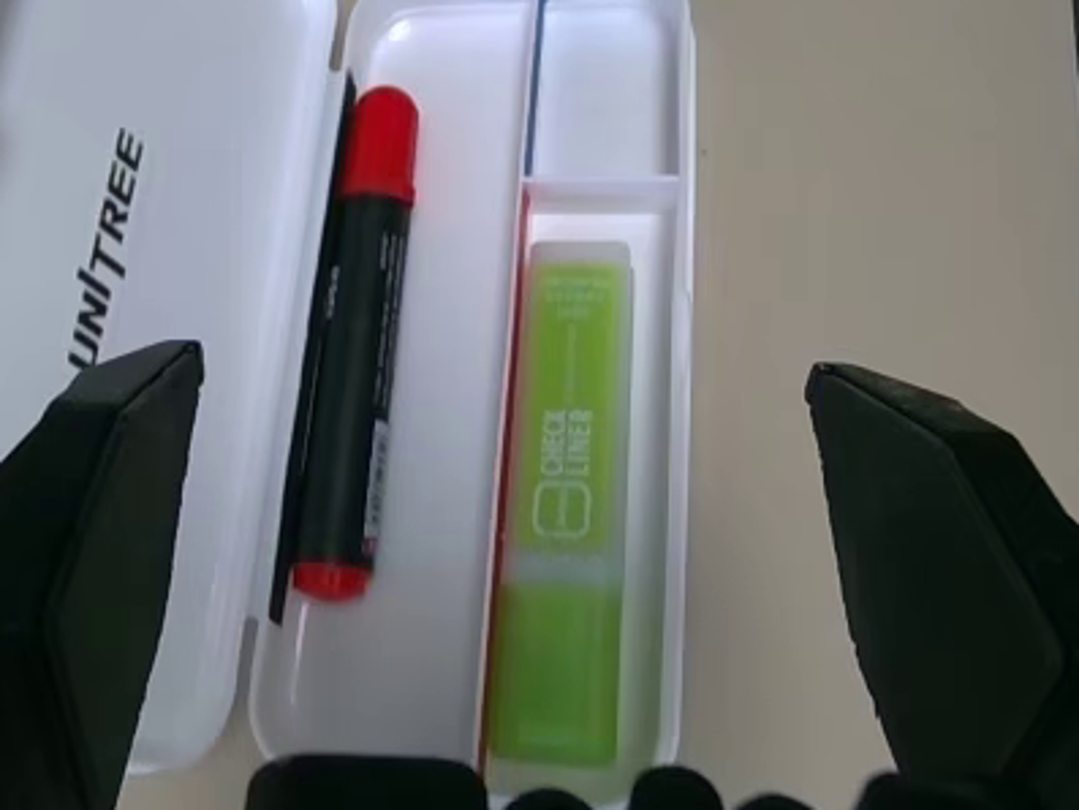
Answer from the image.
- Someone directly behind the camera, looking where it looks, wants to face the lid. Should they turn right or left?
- left
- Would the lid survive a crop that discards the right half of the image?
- yes
